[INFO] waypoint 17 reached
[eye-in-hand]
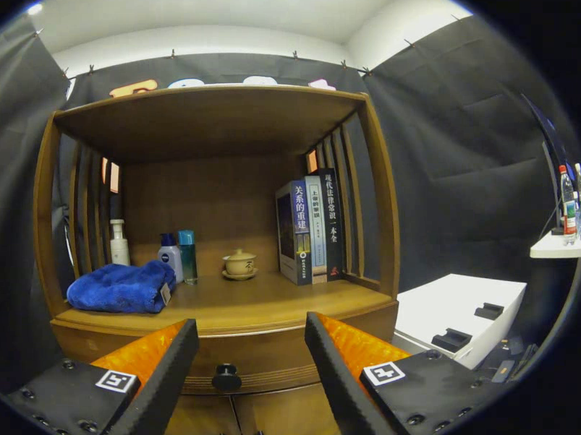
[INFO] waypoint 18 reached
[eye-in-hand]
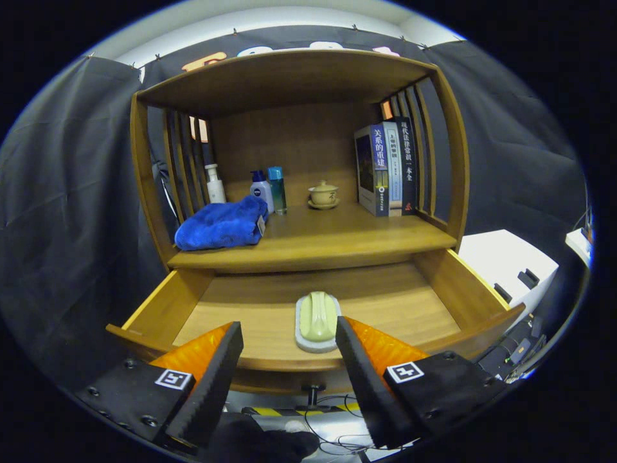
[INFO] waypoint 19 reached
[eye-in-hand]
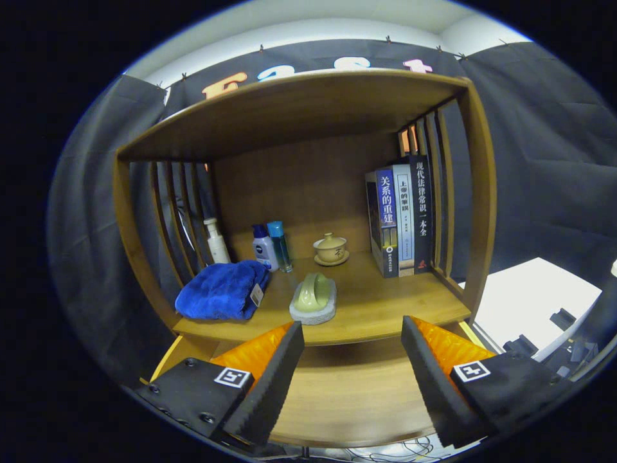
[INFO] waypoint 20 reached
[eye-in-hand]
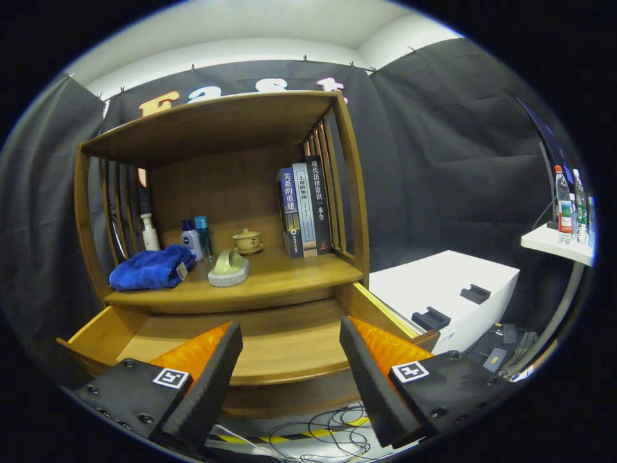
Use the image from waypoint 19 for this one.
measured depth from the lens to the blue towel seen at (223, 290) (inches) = 14.0
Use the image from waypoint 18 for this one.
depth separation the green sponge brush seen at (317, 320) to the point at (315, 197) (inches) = 11.0
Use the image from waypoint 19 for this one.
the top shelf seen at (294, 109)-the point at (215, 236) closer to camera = top shelf seen at (294, 109)
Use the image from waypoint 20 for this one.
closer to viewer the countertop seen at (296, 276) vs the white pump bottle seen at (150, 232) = countertop
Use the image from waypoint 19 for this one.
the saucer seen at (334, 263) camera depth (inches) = 20.1
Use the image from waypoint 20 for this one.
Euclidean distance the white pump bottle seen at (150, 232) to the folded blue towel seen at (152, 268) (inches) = 9.3
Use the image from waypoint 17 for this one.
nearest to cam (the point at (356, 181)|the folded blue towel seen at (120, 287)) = folded blue towel seen at (120, 287)
